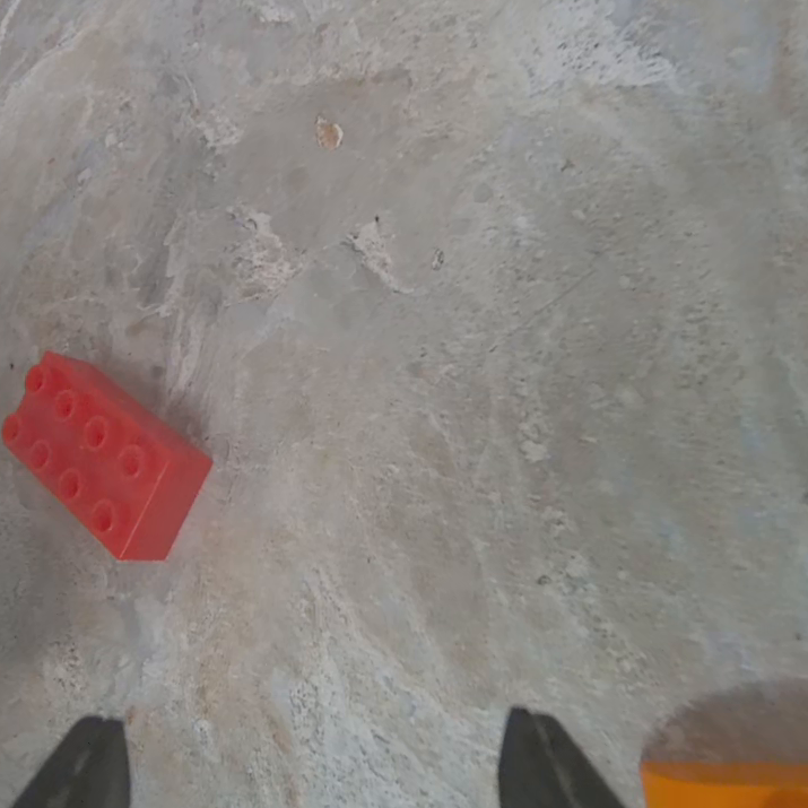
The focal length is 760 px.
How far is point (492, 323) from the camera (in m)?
0.191
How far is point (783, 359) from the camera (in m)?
0.157
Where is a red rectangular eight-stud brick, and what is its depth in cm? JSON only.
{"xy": [97, 449], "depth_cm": 21.7}
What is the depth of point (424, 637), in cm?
18.1
